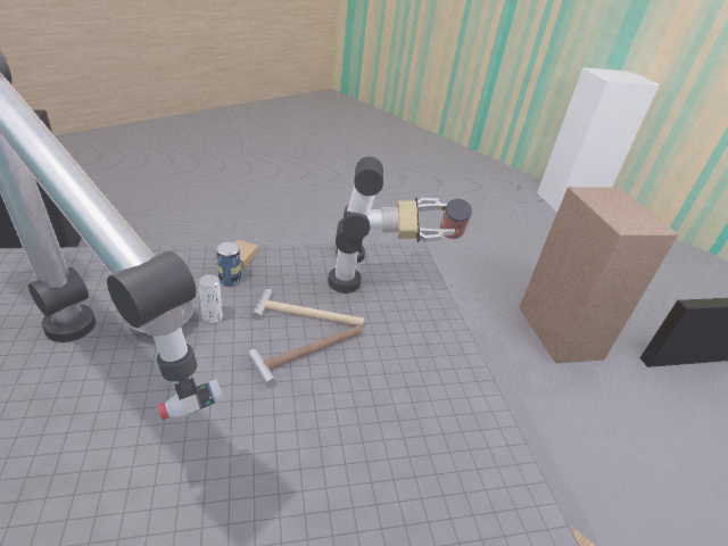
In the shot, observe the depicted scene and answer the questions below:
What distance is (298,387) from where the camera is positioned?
119.0cm

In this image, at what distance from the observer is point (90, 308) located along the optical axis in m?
1.276

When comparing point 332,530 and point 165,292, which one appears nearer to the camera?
point 165,292

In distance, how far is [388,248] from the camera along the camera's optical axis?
5.665ft

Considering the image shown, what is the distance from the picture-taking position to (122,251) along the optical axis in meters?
0.748

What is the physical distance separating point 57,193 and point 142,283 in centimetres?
23.8

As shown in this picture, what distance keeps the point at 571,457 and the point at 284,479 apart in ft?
4.738

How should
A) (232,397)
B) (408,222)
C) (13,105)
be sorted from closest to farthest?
(13,105), (232,397), (408,222)

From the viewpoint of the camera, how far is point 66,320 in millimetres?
1207

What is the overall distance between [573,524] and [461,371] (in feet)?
3.075

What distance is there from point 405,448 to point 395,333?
0.367m

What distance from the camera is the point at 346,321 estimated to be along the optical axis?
137.4 cm

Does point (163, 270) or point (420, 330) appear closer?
point (163, 270)

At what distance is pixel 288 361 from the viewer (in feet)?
4.056

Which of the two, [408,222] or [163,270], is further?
[408,222]

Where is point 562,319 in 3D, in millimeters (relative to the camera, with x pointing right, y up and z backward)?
(954, -221, -2336)

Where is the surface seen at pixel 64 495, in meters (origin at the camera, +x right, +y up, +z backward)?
(-0.569, -0.422, -0.923)

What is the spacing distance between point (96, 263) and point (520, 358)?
6.210ft

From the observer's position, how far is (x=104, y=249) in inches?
29.64

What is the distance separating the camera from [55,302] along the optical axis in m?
1.149

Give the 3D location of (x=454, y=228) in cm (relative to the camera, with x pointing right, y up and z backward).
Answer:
(25.3, 12.6, -135.9)

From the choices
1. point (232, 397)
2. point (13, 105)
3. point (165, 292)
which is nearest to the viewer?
point (165, 292)

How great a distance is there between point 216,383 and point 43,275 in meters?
0.547
